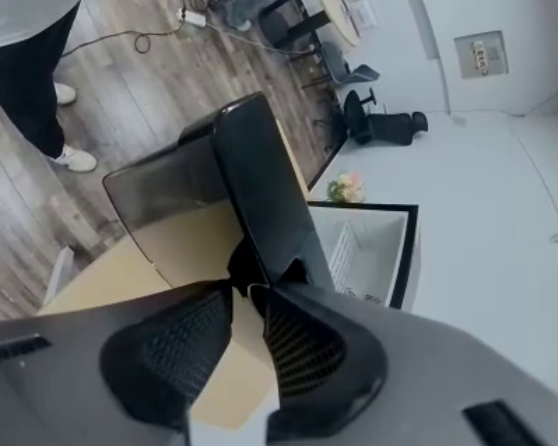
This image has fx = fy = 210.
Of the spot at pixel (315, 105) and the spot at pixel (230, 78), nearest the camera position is the spot at pixel (230, 78).
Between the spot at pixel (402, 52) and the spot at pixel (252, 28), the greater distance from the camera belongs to the spot at pixel (402, 52).
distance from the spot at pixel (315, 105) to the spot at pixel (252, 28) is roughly 3.9 feet
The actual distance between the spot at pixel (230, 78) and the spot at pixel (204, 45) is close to 1.1 feet.
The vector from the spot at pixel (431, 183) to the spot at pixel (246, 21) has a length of 6.9 feet.
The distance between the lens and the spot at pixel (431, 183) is 5.2 feet.
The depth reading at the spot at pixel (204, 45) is 3.8 feet.
